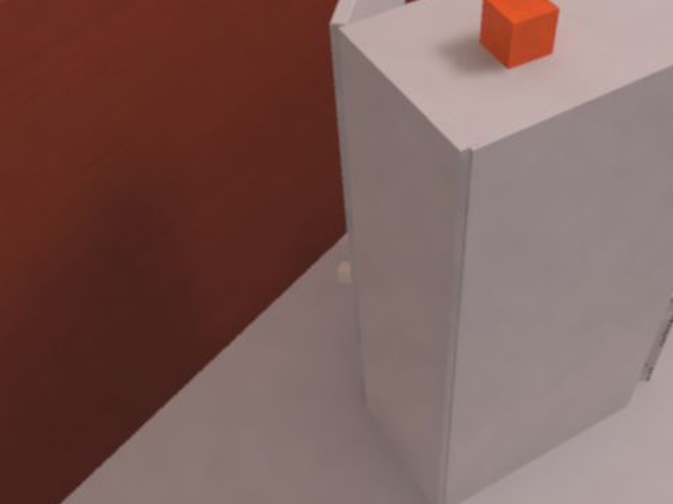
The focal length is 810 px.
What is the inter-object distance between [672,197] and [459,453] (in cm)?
35.8

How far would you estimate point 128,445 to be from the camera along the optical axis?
108.1cm

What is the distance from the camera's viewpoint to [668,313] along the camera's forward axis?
0.974 meters

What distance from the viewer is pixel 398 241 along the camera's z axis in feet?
2.383

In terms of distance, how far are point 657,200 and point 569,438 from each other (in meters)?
0.428

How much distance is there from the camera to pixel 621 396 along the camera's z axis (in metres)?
1.029

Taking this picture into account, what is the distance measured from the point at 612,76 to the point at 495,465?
0.544m

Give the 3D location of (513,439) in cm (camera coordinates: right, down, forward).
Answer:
(20.7, 22.0, 94.1)

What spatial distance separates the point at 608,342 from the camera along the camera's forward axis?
0.889 m

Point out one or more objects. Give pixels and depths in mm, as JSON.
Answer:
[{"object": "block", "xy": [518, 25], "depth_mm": 575}]

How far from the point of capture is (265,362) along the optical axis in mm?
1153

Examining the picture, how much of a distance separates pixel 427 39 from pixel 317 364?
0.613 metres

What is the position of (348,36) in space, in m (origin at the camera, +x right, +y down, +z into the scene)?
(0.009, -0.172, 0.643)

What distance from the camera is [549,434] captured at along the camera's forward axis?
989mm

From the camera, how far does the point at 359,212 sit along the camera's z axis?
0.792 metres
